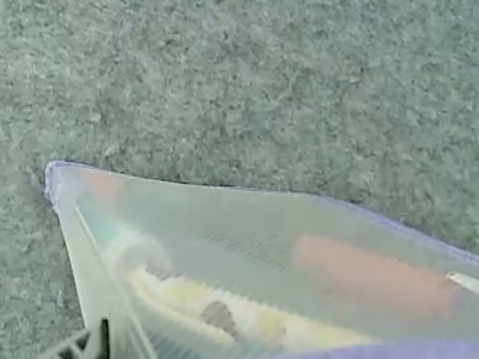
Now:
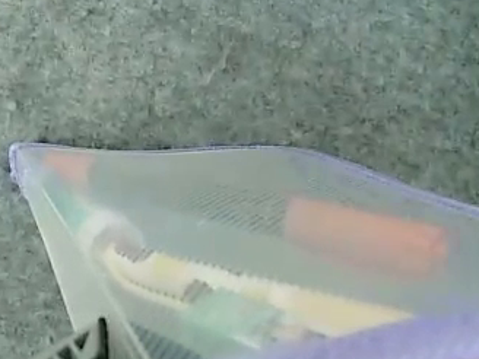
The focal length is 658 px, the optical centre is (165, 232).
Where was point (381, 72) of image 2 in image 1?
[434, 107]
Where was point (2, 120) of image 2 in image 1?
[86, 131]
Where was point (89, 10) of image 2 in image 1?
[167, 41]
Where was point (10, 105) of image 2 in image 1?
[96, 117]
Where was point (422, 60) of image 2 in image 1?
[471, 99]
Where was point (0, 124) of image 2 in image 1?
[84, 135]
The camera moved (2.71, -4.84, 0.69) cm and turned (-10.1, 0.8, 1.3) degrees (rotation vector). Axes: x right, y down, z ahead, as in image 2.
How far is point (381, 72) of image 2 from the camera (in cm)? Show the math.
Same point in image 1: (434, 107)
Lens distortion: small
Without the rotation = (434, 107) rotated by (10.1, -0.8, -1.3) degrees = (433, -24)
Shift in y = -24 - 72 = -96 px
Pixels from centre = -24 - 232 = -256 px
Depth = (focal length · move down - pixels from centre · move ahead) / shift = (658 · (-4.84) - (-256) · 0.69) / (-96) = (-3184.72 - (-176.64)) / (-96) = -3008.08 / (-96) = 31.3 cm
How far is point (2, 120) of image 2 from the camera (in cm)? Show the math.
Same point in image 1: (86, 131)
Lens distortion: small
Without the rotation = (86, 131) rotated by (10.1, -0.8, -1.3) degrees = (69, 9)
Shift in y = 9 - 120 = -111 px
Pixels from centre = 9 - 232 = -223 px
Depth = (focal length · move down - pixels from centre · move ahead) / shift = (658 · (-4.84) - (-223) · 0.69) / (-111) = (-3184.72 - (-153.87)) / (-111) = -3030.85 / (-111) = 27.3 cm
